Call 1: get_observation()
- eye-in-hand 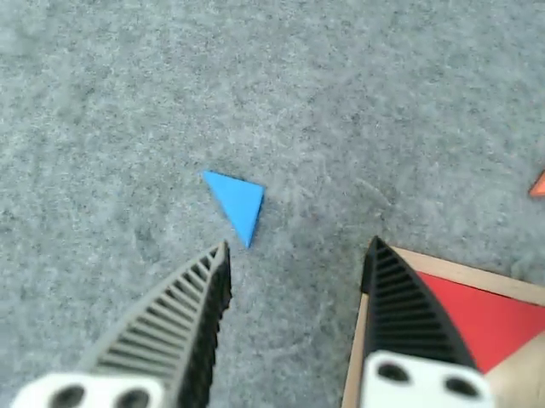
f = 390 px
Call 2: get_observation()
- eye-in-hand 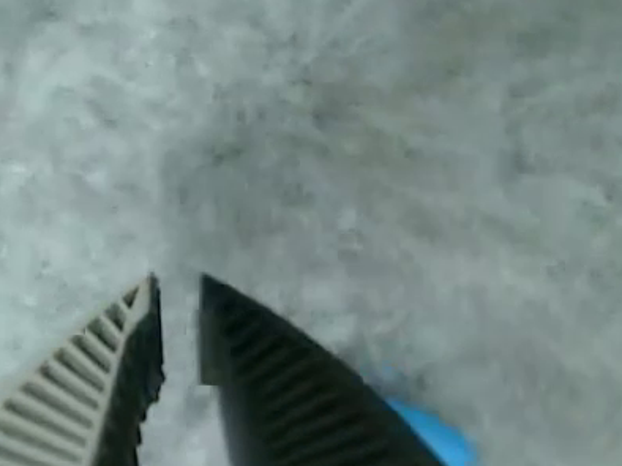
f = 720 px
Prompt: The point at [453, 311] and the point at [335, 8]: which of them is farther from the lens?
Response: the point at [453, 311]

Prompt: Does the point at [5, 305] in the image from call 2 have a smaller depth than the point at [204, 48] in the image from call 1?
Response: yes

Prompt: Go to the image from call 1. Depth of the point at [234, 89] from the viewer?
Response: approx. 221 mm

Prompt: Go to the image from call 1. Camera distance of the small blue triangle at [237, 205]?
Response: approx. 197 mm

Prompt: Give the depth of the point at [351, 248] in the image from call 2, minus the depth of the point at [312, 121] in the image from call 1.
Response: -86 mm

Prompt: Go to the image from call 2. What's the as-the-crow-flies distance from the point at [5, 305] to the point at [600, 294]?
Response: approx. 112 mm

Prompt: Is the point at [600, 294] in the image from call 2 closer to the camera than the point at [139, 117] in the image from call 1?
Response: yes

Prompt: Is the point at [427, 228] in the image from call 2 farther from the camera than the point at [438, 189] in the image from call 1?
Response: no

